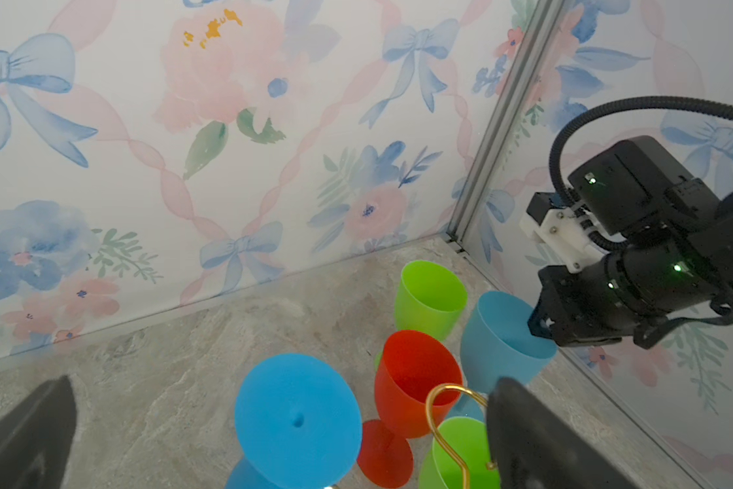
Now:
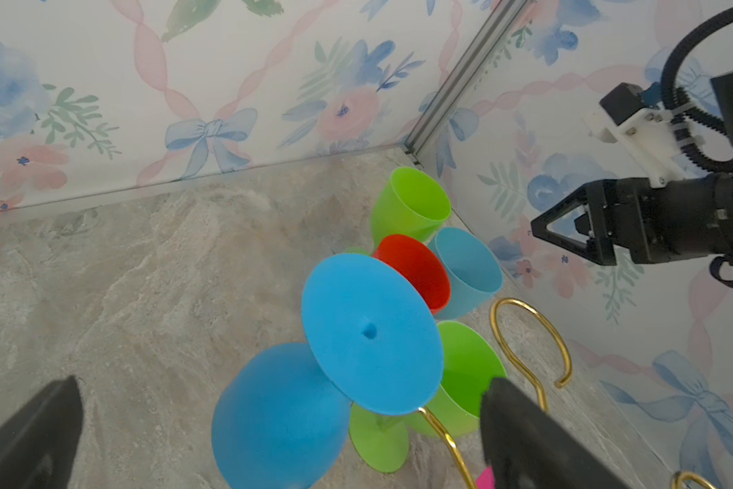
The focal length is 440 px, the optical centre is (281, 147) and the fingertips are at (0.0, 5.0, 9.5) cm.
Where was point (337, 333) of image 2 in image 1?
[268, 425]
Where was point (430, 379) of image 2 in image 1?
[345, 457]
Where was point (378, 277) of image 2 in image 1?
[308, 372]
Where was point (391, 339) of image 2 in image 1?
[315, 425]
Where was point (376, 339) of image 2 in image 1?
[302, 427]
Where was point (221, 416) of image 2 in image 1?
out of view
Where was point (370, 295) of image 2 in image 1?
[300, 388]
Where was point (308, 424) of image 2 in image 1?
out of view
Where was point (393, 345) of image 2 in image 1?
[317, 431]
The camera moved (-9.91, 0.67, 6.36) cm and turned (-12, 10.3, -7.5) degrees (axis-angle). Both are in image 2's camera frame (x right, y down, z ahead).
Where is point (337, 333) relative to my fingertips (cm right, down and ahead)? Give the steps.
In image 1: (268, 425)
Lens distortion: small
Corrected for the turn = (268, 425) rotated by (12, -10.3, 7.5) degrees = (165, 307)
Shift in x = 165 - 337 = -172 px
Pixels from centre = 165 - 281 = -116 px
Depth = (focal length * move right - pixels from centre * move ahead) / shift = (440 * (-9.91) - (-116) * 6.36) / (-172) = (-4360.4 - (-737.76)) / (-172) = -3622.64 / (-172) = 21.1 cm
Right of the camera ~ 2.7 cm
Down from the camera ~ 8.3 cm
From the fingertips = (right, down, depth) - fingertips = (2.7, 8.3, 21.1) - (0.0, 5.0, 9.5) = (2.7, 3.3, 11.6) cm
Between the fingers? no
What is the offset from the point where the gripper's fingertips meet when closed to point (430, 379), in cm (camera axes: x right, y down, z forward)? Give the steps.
In image 1: (345, 457)
Lens distortion: small
Corrected for the turn = (345, 457) rotated by (12, -10.3, 7.5) degrees = (232, 335)
Shift in x = 232 - 430 = -198 px
Pixels from centre = 232 - 281 = -49 px
Depth = (focal length * move right - pixels from centre * move ahead) / shift = (440 * (-9.91) - (-49) * 6.36) / (-198) = (-4360.4 - (-311.64)) / (-198) = -4048.76 / (-198) = 20.4 cm
Right of the camera ~ 7.0 cm
Down from the camera ~ 10.1 cm
From the fingertips = (right, down, depth) - fingertips = (7.0, 10.1, 20.4) - (0.0, 5.0, 9.5) = (7.0, 5.1, 10.9) cm
Between the fingers? no
